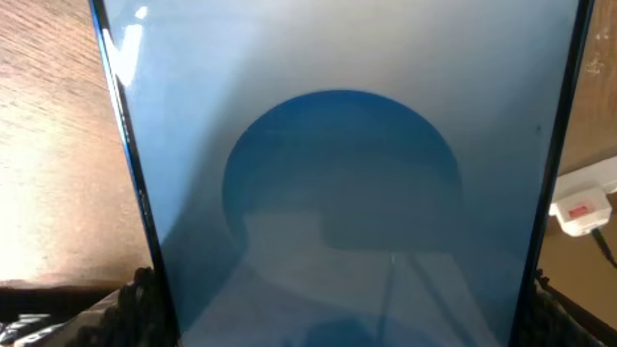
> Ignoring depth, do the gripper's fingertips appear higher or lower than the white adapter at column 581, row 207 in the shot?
Lower
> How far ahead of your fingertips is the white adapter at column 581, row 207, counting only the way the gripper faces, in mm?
291mm
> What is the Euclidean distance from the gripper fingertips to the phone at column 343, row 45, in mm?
57mm
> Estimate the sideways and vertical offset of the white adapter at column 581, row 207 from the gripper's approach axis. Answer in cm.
Right: 22.9cm, down: 17.3cm
